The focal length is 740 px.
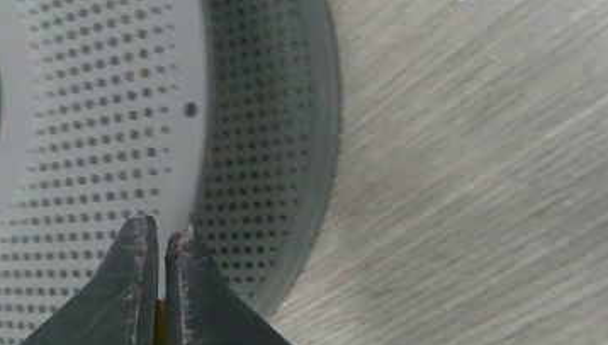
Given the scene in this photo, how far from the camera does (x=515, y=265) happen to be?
19.4 cm

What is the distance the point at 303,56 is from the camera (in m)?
0.215

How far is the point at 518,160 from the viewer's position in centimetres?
19.3

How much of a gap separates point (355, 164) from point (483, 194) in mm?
36

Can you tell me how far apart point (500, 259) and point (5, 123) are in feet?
0.443

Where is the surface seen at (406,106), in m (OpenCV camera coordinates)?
(0.027, -0.018, 0.207)

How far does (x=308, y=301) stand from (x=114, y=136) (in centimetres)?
8.3

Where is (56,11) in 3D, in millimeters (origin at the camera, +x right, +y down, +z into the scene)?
(-64, -42, 182)

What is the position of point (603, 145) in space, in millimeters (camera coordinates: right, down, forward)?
(68, -6, 184)

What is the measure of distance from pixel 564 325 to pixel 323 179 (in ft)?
0.234

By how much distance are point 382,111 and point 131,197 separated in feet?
0.254

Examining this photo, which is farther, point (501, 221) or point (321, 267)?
point (321, 267)

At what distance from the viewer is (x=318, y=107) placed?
0.703ft

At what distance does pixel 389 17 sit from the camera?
20.9cm

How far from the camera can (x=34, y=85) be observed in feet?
0.612

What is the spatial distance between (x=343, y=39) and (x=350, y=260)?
0.208 feet

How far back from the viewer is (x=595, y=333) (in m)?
0.186

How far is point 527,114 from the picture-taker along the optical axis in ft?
0.631

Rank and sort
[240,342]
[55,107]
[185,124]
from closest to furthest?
1. [240,342]
2. [185,124]
3. [55,107]

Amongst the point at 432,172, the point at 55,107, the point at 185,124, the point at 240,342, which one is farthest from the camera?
the point at 432,172

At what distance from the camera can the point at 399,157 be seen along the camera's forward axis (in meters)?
0.208

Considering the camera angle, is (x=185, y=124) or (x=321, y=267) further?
(x=321, y=267)

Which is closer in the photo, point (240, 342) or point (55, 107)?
point (240, 342)
